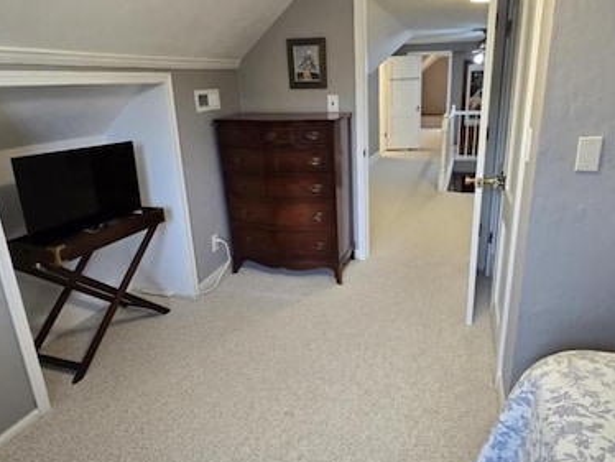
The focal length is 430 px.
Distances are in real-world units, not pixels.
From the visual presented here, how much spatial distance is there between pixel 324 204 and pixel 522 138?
139 centimetres

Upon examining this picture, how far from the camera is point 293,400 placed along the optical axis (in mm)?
2003

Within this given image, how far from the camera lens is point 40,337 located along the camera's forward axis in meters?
2.35

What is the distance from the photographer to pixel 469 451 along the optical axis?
1649 millimetres

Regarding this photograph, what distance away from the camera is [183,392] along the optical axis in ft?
6.95

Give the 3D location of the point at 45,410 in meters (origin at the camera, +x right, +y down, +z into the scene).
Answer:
(-1.13, 0.79, 2.05)

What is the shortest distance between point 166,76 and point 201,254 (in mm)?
1152

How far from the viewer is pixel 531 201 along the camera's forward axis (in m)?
1.39

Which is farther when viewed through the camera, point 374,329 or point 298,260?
point 298,260

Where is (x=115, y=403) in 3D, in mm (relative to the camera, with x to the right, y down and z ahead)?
(-852, 783, 2085)

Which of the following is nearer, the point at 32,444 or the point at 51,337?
the point at 32,444

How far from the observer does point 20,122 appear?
2.26m

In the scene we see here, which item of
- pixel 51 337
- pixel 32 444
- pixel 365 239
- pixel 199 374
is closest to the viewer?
pixel 32 444

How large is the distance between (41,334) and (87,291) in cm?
28

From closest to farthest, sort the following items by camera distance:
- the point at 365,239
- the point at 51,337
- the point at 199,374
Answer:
1. the point at 199,374
2. the point at 51,337
3. the point at 365,239

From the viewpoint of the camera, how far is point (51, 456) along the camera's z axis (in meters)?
1.83

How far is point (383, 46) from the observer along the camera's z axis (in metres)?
4.57

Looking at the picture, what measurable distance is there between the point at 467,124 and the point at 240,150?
530 centimetres

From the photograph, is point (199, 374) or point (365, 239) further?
point (365, 239)

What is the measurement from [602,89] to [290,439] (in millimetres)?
1696

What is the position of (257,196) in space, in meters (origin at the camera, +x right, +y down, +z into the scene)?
(-0.32, -0.24, 3.00)

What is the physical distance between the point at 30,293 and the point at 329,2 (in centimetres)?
253

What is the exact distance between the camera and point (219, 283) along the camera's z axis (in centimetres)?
316
